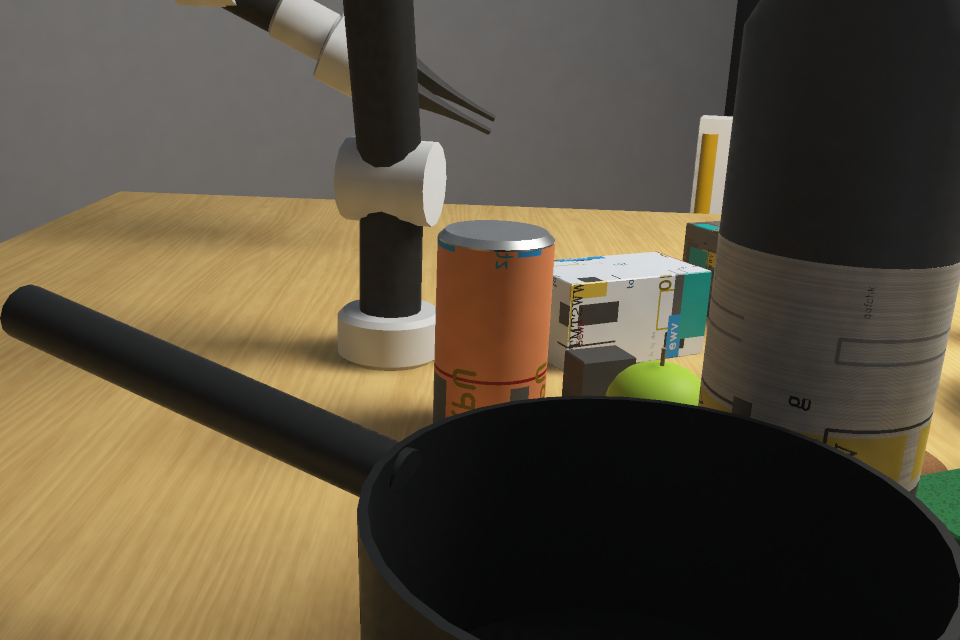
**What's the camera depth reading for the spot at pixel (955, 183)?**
Maybe 30.2 cm.

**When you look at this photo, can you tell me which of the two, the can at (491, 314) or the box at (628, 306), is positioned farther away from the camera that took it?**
That's the box.

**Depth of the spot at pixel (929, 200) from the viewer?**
The spot at pixel (929, 200) sits about 30.0 cm away.

